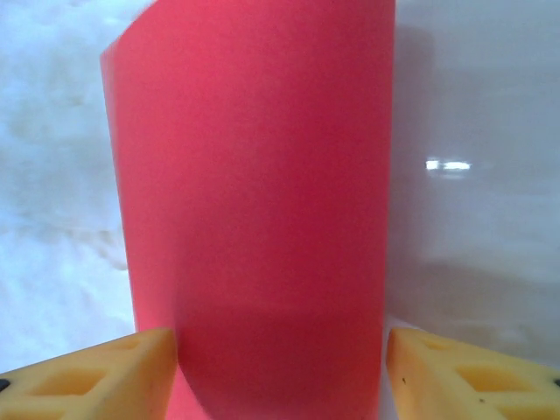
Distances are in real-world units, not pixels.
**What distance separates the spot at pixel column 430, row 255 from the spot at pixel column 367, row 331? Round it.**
3 cm

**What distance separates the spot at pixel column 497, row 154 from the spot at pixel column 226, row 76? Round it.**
7 cm

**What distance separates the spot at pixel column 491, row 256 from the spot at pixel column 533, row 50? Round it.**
5 cm

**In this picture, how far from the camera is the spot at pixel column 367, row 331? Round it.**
9 cm

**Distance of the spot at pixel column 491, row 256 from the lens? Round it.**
9 cm

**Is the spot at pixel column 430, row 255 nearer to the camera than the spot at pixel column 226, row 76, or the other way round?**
the spot at pixel column 226, row 76

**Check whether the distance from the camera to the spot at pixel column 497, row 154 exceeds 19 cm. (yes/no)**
no

